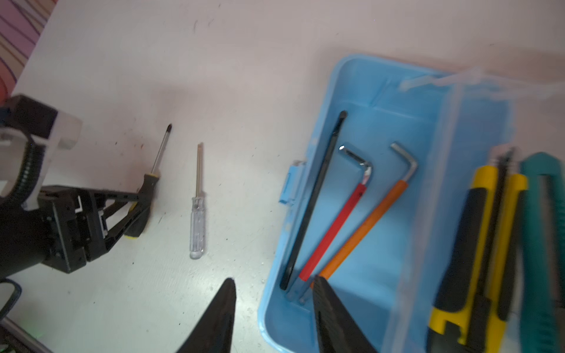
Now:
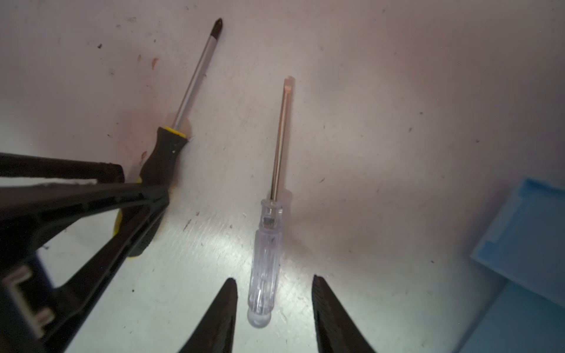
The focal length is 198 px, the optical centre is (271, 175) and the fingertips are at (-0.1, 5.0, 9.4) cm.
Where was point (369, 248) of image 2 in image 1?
[244, 211]
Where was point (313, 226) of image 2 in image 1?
[218, 207]
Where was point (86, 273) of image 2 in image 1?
[116, 227]
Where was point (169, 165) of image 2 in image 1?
[149, 190]
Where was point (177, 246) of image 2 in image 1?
[156, 232]
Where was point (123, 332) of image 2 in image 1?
[127, 290]
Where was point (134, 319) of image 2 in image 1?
[133, 280]
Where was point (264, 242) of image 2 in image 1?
[195, 217]
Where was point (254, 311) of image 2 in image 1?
[192, 251]
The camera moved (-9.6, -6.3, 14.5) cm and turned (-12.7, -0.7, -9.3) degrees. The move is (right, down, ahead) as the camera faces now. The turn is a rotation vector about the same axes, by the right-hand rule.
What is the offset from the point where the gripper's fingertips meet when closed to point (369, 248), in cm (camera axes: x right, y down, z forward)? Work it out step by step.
In image 1: (244, 211)
Lens distortion: small
Corrected for the turn = (244, 211) rotated by (12.7, 0.7, 9.3) degrees = (245, 162)
Parallax in x = 245 - 369 = -124 px
Pixels from centre = 245 - 271 = -26 px
Depth = (focal length · move right - pixels from centre · move ahead) / parallax = (198 · (-9.6) - (-26) · 14.5) / (-124) = (-1900.8 - (-377)) / (-124) = -1523.8 / (-124) = 12.3 cm
Right of the camera ≈ 6.1 cm
Down from the camera ≈ 4.3 cm
Offset = (right, down, depth) - fingertips = (6.1, 4.3, 12.3) - (-0.1, 5.0, 9.4) = (6.2, -0.7, 2.9) cm
Between the fingers? no
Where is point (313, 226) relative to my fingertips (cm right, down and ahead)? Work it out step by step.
In image 1: (218, 207)
Lens distortion: small
Corrected for the turn = (218, 207) rotated by (12.7, 0.7, 9.3) degrees = (220, 154)
Parallax in x = 220 - 313 = -93 px
Pixels from centre = 220 - 271 = -51 px
Depth = (focal length · move right - pixels from centre · move ahead) / parallax = (198 · (-9.6) - (-51) · 14.5) / (-93) = (-1900.8 - (-739.5)) / (-93) = -1161.3 / (-93) = 12.5 cm
Right of the camera ≈ 2.6 cm
Down from the camera ≈ 3.0 cm
Offset = (right, down, depth) - fingertips = (2.6, 3.0, 12.5) - (-0.1, 5.0, 9.4) = (2.7, -2.0, 3.1) cm
Between the fingers? no
